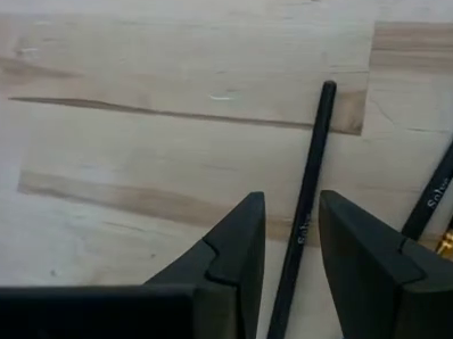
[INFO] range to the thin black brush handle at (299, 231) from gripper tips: 3.4 centimeters
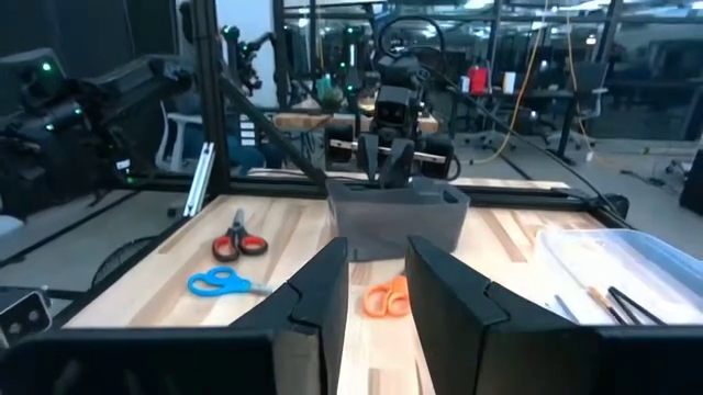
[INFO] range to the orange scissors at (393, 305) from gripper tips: 33.4 centimeters
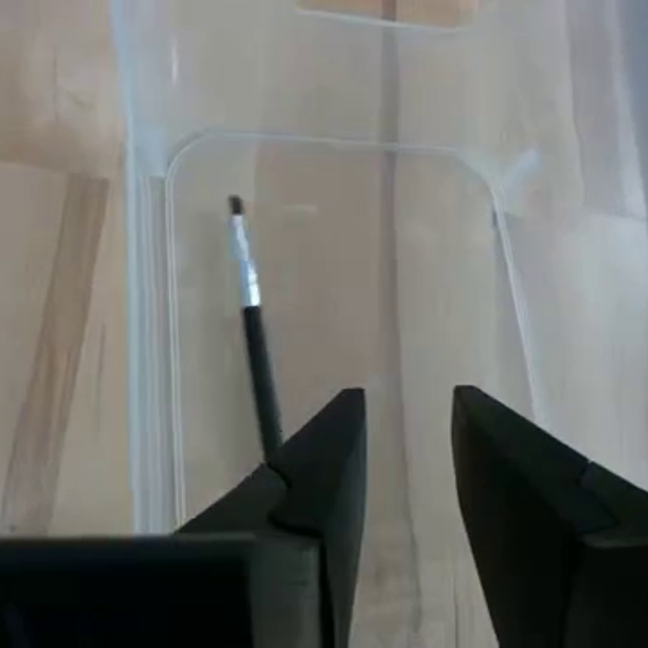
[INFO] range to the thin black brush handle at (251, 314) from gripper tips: 8.8 centimeters
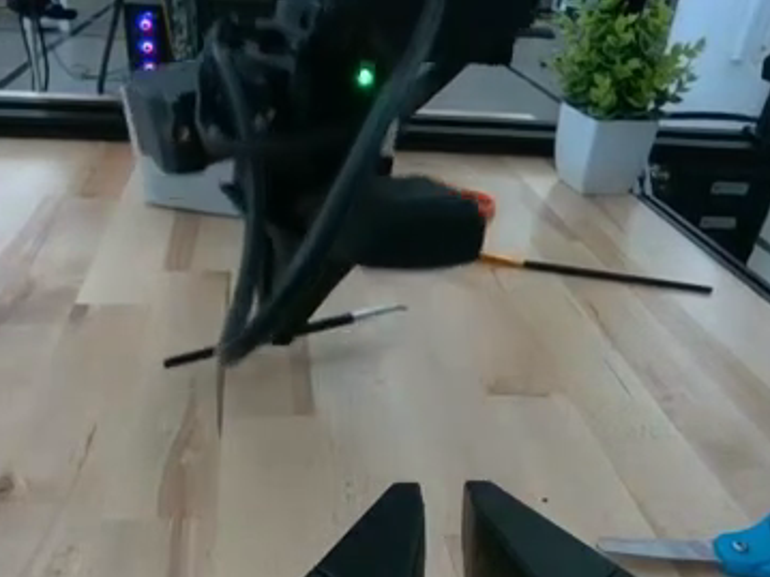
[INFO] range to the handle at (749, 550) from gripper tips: 20.5 centimeters
